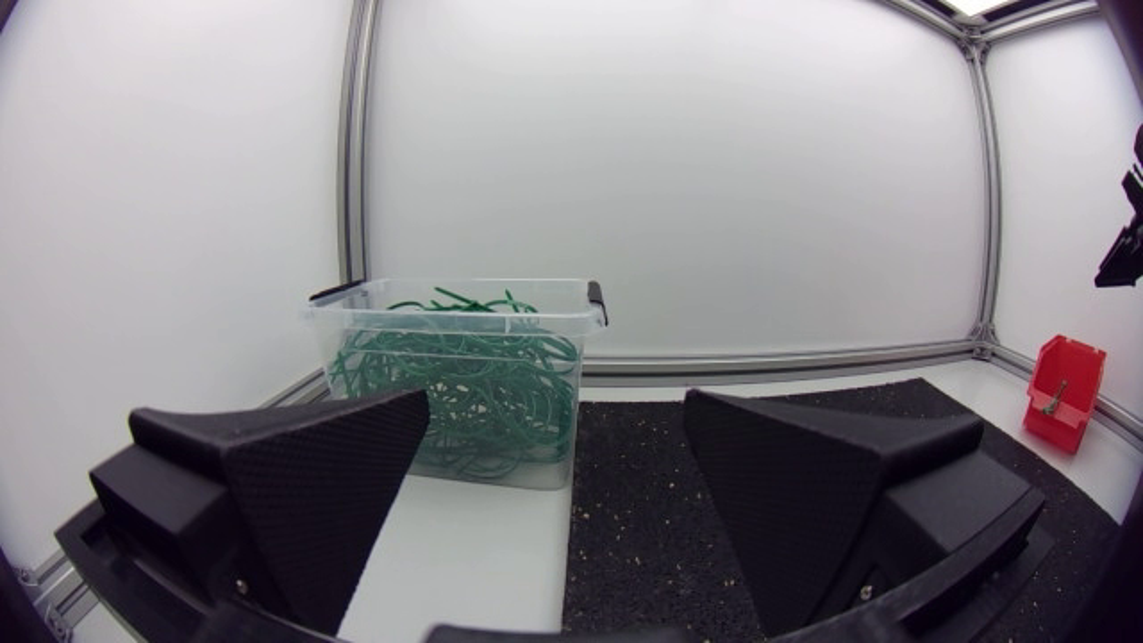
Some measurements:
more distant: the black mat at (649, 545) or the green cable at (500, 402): The green cable
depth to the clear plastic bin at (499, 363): 31.8 centimeters
